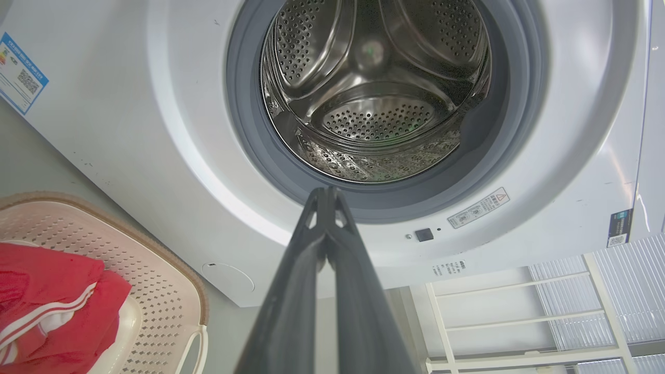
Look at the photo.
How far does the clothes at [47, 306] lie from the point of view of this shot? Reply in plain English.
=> From the lens, the clothes at [47, 306] is about 27.6 centimetres away.
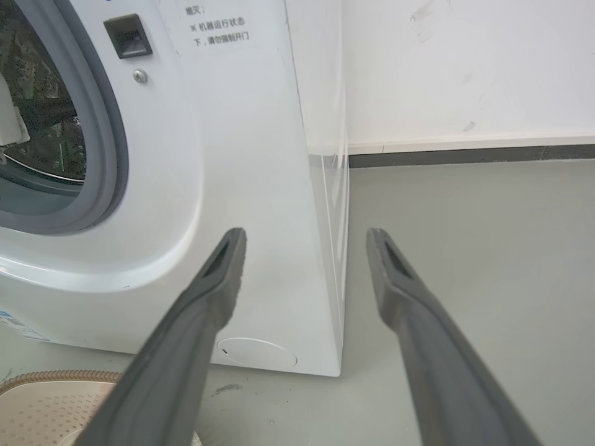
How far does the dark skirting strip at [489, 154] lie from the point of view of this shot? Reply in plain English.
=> From the lens, the dark skirting strip at [489, 154] is about 77.6 centimetres away.
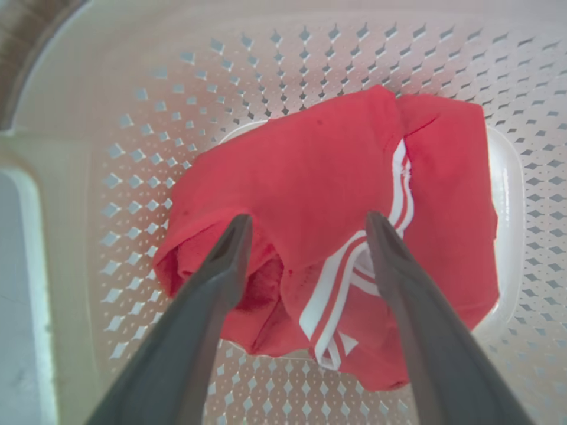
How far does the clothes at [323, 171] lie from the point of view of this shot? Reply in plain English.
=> From the lens, the clothes at [323, 171] is about 15.0 centimetres away.
